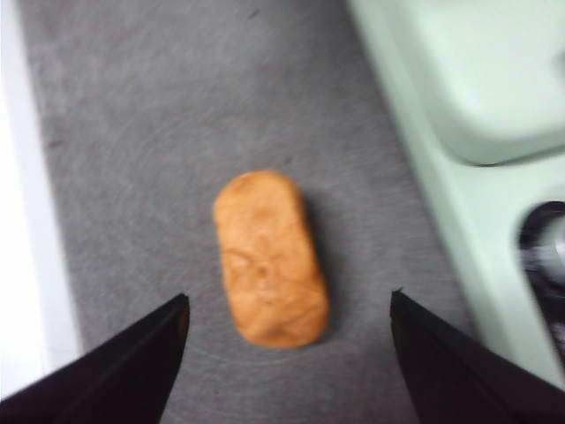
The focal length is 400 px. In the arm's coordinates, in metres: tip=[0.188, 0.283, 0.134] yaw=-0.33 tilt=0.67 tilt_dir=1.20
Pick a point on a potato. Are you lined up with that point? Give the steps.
Potato: at (269, 256)
Going straight down, the gripper lands at: (285, 315)
Gap right in the image ≈ -0.007 m
Gap up in the image ≈ 0.027 m
Image right, in the arm's axes = (cos(yaw), sin(yaw)) = (cos(-0.33), sin(-0.33)) = (0.946, -0.324)
Image up, in the arm's axes = (-sin(yaw), cos(yaw)) = (0.324, 0.946)
Move = gap right × image right + gap up × image up = -0.007 × (0.946, -0.324) + 0.027 × (0.324, 0.946) = (0.002, 0.028) m
Target = tip + move = (0.188, 0.283) + (0.002, 0.028) = (0.190, 0.311) m
Length of the move = √(0.002² + 0.028²) = 0.028 m
Lined up (within 0.02 m)? 0.028 ≥ 0.02, so no
